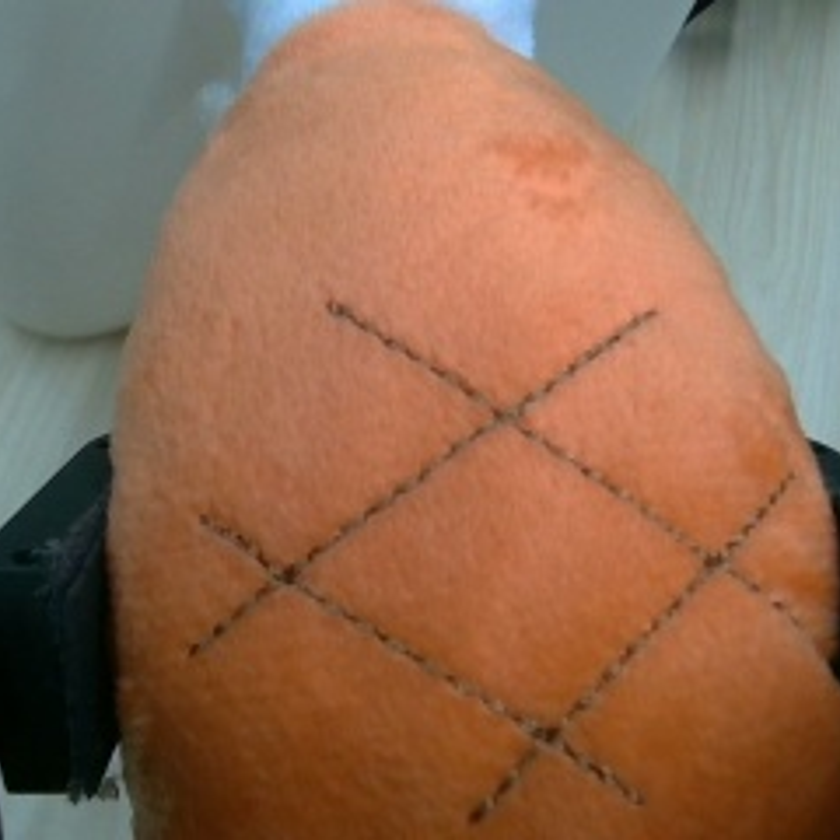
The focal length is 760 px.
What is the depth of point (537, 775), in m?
0.059
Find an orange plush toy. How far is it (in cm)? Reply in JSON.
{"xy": [477, 568], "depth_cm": 6.1}
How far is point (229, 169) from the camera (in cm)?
7.8
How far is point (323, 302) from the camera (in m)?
0.067
